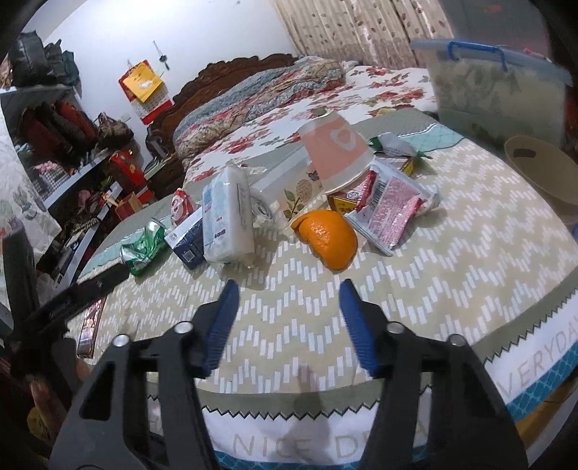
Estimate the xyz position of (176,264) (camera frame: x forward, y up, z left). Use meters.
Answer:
(0.307, -0.047, 0.171)

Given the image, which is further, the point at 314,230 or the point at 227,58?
the point at 227,58

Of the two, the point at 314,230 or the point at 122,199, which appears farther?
the point at 122,199

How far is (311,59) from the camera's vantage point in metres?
1.651

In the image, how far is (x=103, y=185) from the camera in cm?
149.5

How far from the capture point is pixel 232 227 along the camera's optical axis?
0.698 feet

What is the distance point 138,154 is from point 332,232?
8.269 feet

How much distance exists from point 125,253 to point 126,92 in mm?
2382

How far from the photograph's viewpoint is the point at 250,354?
0.560ft

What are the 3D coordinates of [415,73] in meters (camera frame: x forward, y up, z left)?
(0.844, 0.878, -0.697)

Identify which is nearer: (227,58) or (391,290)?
(391,290)

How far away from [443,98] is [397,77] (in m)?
0.756

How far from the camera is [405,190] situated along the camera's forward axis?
202 mm

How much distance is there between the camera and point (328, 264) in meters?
0.202

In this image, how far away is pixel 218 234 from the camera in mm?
220

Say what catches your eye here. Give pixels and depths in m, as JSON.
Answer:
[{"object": "peel", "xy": [325, 239], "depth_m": 0.204}]

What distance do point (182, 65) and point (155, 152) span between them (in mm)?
978

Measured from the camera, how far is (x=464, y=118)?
395mm
